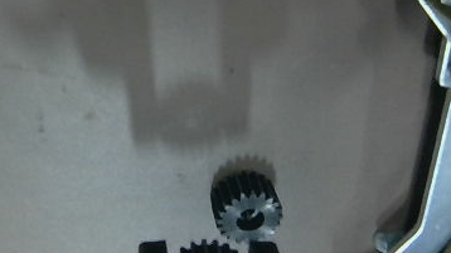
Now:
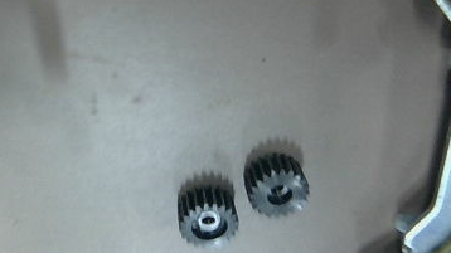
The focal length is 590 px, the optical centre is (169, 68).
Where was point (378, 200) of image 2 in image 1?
[354, 220]
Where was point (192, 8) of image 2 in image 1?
[152, 14]
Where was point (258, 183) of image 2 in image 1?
[227, 207]
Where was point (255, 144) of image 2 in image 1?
[222, 161]
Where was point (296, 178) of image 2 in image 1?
[268, 201]
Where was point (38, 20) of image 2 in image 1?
out of view
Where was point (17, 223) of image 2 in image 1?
out of view
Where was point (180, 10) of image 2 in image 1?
[139, 16]
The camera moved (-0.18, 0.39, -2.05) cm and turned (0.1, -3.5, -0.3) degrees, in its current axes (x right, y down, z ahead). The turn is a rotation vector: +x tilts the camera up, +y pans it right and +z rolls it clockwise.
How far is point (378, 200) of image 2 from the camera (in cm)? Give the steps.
Match in image 1: (354, 220)
Lens distortion: small
Corrected for the turn = (354, 220) rotated by (-0.1, 3.5, 0.3) degrees = (394, 225)
Disparity in y = 225 − 200 = 25 px
Pixels from centre = 225 − 68 = 157 px
Depth = (focal length × move down − pixels from centre × move ahead) / disparity = (590 × 0.39 − 157 × (-2.05)) / 25 = (230.1 − (-321.85)) / 25 = 551.95 / 25 = 22.1 cm
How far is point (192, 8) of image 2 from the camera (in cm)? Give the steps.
Match in image 1: (152, 14)
Lens distortion: small
Corrected for the turn = (152, 14) rotated by (-0.1, 3.5, 0.3) degrees = (188, 15)
Disparity in y = 15 − 8 = 7 px, too small to triangulate
Depth by eye ≈ 17.8 cm
